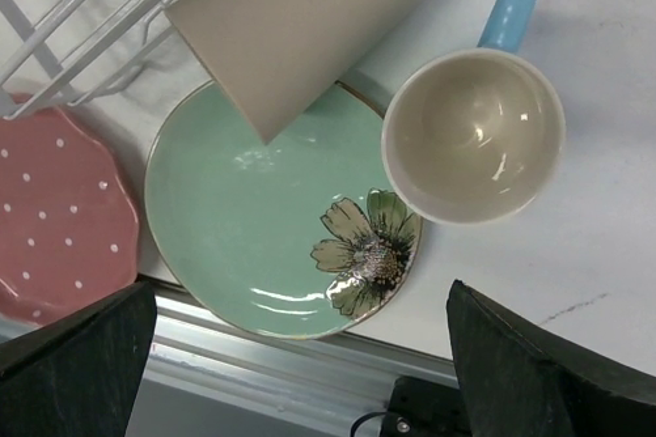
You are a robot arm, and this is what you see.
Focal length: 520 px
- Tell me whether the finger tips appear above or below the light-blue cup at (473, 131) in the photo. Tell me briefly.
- In the photo, the finger tips are below the light-blue cup at (473, 131).
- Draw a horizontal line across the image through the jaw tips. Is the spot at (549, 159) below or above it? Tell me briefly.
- In the image, the spot at (549, 159) is above the jaw tips.
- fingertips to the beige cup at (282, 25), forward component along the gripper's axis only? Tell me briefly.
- Approximately 15.1 centimeters.
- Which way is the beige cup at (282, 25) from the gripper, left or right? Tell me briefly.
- Left, judging by the image.
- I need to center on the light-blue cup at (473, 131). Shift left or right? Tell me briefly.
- Looks like right.
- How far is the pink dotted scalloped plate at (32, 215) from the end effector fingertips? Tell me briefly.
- Distance is 34.9 centimeters.
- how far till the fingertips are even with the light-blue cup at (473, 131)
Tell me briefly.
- About 17.7 centimeters along the axis.
